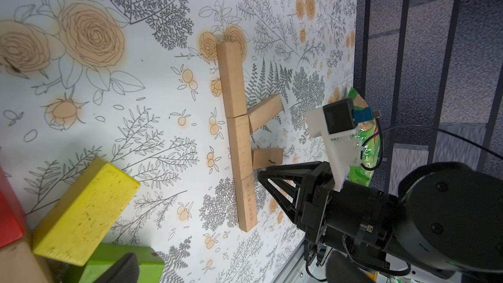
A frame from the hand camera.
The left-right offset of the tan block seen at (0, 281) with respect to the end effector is 0.118 m to the left.
